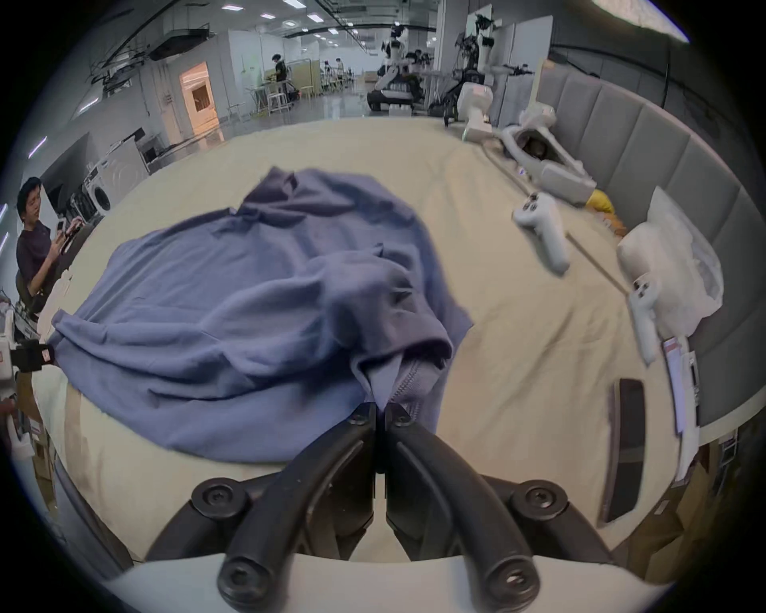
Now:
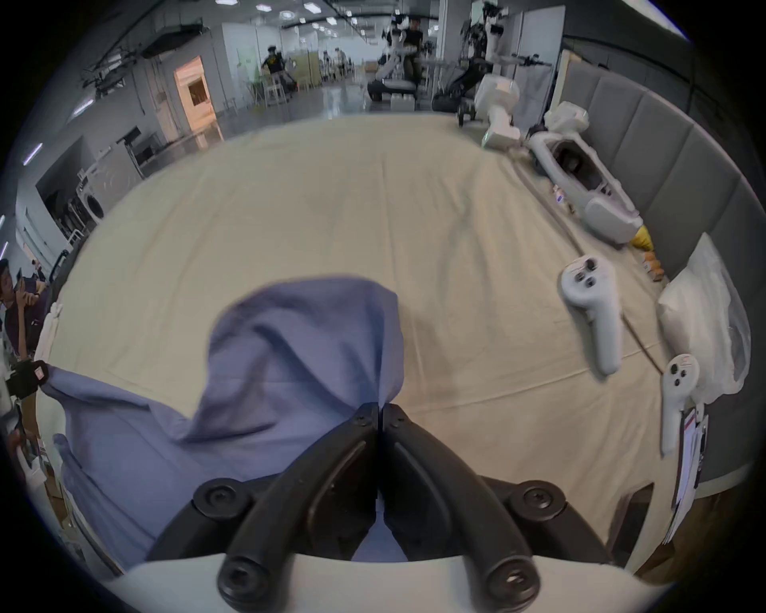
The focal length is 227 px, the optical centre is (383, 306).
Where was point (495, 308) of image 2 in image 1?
[459, 221]
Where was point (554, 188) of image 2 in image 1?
[518, 166]
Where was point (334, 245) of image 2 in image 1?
hidden
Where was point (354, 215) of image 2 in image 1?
[360, 175]
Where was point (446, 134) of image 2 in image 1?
[432, 132]
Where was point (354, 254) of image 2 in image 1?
hidden
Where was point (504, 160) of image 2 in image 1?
[478, 148]
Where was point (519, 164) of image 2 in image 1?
[491, 151]
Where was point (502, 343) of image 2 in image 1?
[464, 238]
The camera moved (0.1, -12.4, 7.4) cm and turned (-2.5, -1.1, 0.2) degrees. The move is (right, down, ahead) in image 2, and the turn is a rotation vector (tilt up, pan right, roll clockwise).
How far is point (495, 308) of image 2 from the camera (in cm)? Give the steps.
In image 1: (459, 221)
Lens distortion: too large to triangulate
Estimated depth ≈ 19.1 cm
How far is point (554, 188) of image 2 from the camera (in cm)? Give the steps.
In image 1: (518, 166)
Lens distortion: too large to triangulate
Estimated depth ≈ 29.8 cm
